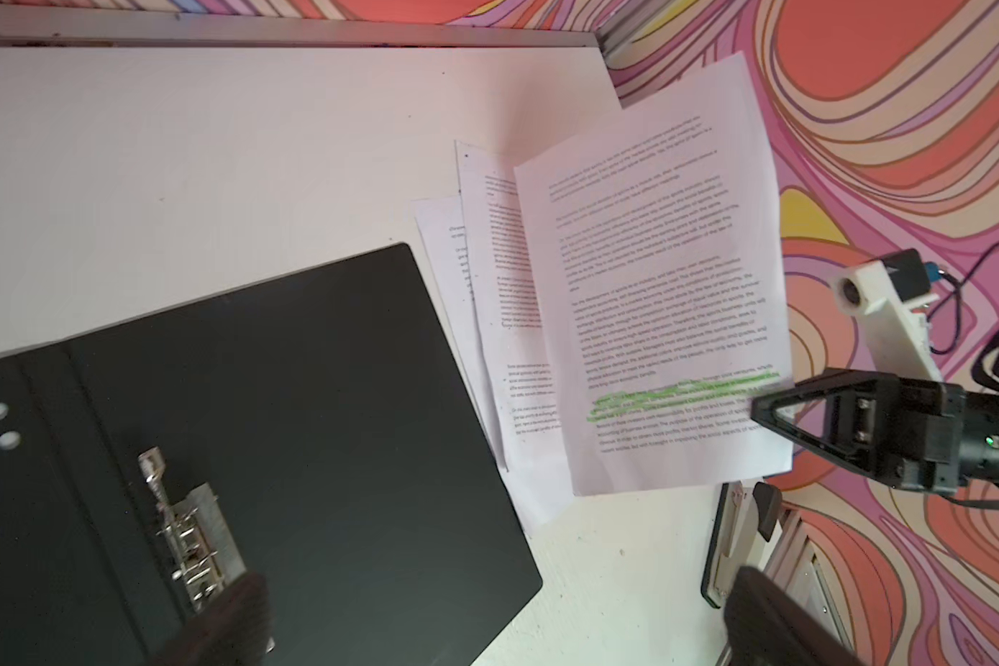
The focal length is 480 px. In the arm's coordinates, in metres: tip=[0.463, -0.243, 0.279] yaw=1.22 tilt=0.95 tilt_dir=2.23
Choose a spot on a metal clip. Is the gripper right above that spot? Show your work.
Metal clip: pixel (196, 534)
Spot straight below the gripper: (226, 527)
Error right in the picture ~ -0.016 m
Error up in the picture ~ -0.003 m
Picture right, in the arm's axes = (cos(yaw), sin(yaw)) = (cos(1.22), sin(1.22)) = (0.344, 0.939)
Picture up, in the arm's axes = (-sin(yaw), cos(yaw)) = (-0.939, 0.344)
Move = error right * picture right + error up * picture up = -0.016 * (0.344, 0.939) + (-0.003) * (-0.939, 0.344) = (-0.003, -0.016) m
Goal = tip + move = (0.463, -0.243) + (-0.003, -0.016) = (0.460, -0.259) m
Distance to move = sqrt((-0.003)**2 + (-0.016)**2) = 0.016 m
Lined up (within 0.02 m)? 0.016 < 0.02, so yes
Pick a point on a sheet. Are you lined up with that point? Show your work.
Sheet: pixel (652, 198)
Spot straight below the gripper: (226, 527)
Error right in the picture ~ 0.252 m
Error up in the picture ~ 0.228 m
Picture right, in the arm's axes = (cos(yaw), sin(yaw)) = (cos(1.22), sin(1.22)) = (0.344, 0.939)
Picture up, in the arm's axes = (-sin(yaw), cos(yaw)) = (-0.939, 0.344)
Move = error right * picture right + error up * picture up = 0.252 * (0.344, 0.939) + 0.228 * (-0.939, 0.344) = (-0.127, 0.315) m
Goal = tip + move = (0.463, -0.243) + (-0.127, 0.315) = (0.336, 0.072) m
Distance to move = sqrt((-0.127)**2 + 0.315**2) = 0.340 m
Lined up (within 0.02 m)? 0.340 >= 0.02, so no
